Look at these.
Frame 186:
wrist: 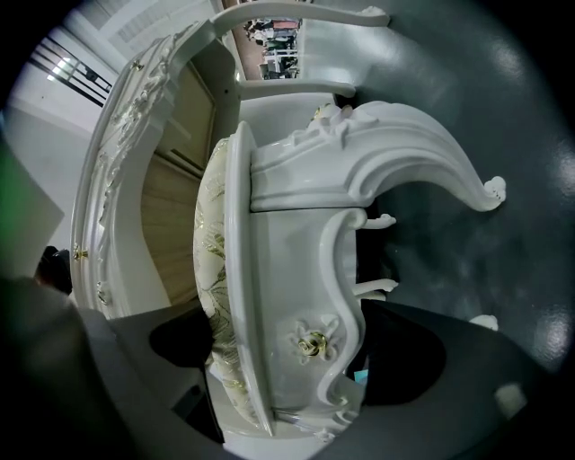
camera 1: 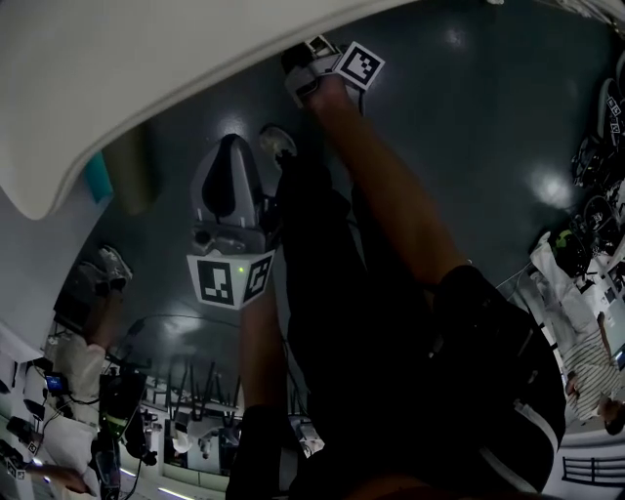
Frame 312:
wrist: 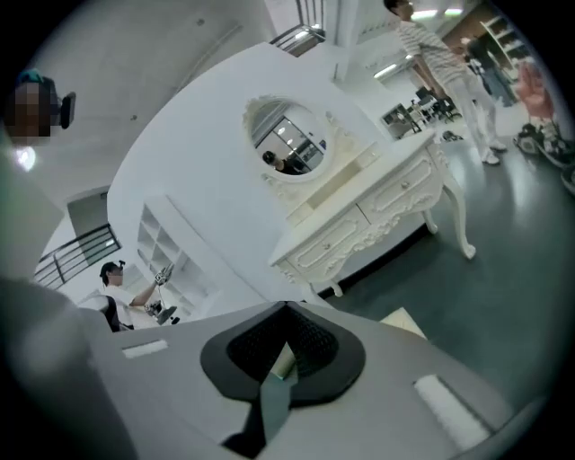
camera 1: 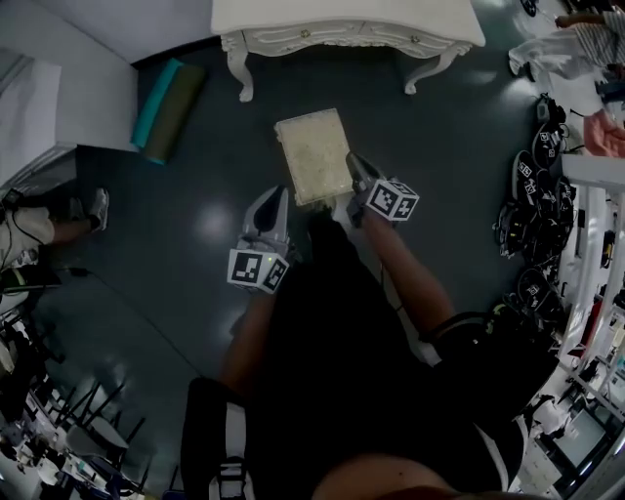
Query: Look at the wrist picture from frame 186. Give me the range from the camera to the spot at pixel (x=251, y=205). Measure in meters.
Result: 0.082 m.
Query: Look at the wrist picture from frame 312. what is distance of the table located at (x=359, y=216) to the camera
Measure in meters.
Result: 0.522 m.
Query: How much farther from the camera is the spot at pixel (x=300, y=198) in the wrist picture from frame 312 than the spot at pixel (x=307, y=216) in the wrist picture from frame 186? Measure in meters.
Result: 0.822 m.
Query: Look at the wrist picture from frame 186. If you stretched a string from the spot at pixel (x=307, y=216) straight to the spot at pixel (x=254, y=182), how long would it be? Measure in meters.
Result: 0.042 m.
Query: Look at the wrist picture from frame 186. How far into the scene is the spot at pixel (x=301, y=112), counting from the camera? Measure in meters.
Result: 0.461 m.
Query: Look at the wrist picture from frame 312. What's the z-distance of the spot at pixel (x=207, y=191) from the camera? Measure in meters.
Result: 1.019 m.
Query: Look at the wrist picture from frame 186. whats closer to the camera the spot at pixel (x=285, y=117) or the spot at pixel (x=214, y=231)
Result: The spot at pixel (x=214, y=231).
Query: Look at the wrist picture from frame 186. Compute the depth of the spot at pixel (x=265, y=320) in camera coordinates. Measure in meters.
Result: 0.079 m.
